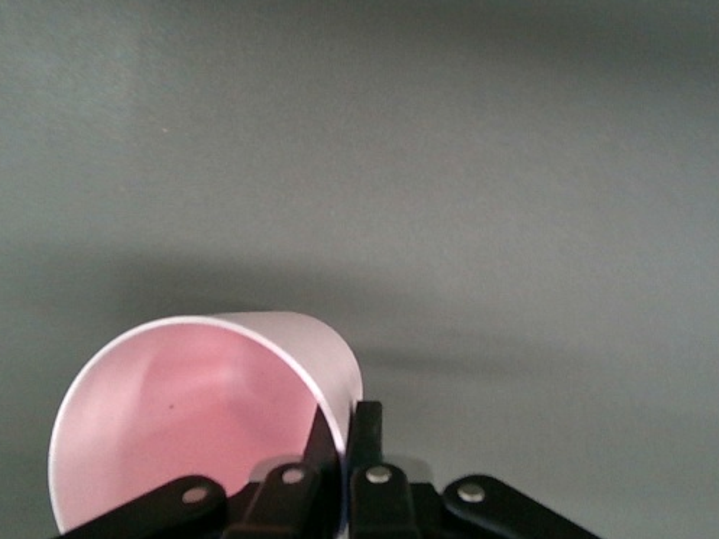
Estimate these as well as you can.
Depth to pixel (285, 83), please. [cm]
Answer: 27.3 cm
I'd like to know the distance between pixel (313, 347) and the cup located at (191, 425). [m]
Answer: 0.053 m
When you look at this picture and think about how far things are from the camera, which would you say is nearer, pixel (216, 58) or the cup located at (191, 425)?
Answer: The cup located at (191, 425)
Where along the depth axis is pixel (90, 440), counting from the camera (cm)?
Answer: 14.8 cm
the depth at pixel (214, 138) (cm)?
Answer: 27.8 cm
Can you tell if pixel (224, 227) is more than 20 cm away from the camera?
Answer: Yes
